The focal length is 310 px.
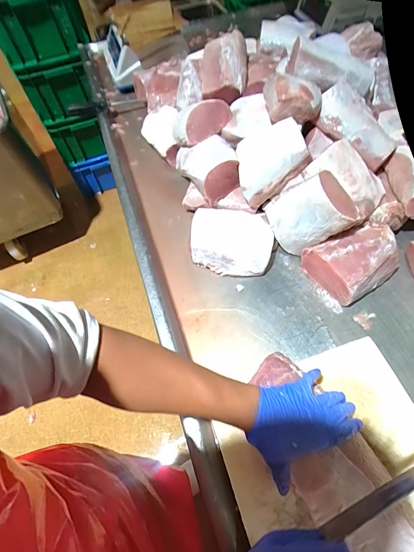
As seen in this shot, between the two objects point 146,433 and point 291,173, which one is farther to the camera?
point 146,433

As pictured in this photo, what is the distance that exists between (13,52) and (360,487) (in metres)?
1.698

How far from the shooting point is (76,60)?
141.7cm

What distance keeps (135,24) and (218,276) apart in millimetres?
836

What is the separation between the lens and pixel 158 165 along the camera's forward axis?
2.743 ft

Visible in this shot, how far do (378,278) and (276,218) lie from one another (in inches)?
8.92

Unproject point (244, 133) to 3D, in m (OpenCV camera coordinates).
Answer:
(0.085, -0.321, 0.701)

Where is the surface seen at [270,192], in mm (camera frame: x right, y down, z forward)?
(131, -172, 645)

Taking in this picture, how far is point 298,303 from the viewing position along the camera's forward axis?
2.008 feet

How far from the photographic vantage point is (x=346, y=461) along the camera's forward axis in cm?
40.7

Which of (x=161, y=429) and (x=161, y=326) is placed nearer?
(x=161, y=326)

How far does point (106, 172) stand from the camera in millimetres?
1854

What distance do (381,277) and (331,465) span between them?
1.159 ft

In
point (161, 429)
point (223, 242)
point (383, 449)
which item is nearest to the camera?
point (383, 449)

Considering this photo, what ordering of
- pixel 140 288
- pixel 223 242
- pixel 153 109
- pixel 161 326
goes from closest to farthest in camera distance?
pixel 161 326
pixel 223 242
pixel 153 109
pixel 140 288

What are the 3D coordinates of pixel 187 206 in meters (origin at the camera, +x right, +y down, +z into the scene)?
(-0.044, -0.160, 0.719)

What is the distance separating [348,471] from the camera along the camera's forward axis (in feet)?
1.314

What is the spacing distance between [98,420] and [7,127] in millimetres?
1232

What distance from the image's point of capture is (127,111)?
96.2 centimetres

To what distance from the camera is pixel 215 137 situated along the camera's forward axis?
0.714 metres

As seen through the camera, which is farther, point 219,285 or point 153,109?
point 153,109

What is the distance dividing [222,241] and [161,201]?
0.221m

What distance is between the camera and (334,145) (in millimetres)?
627
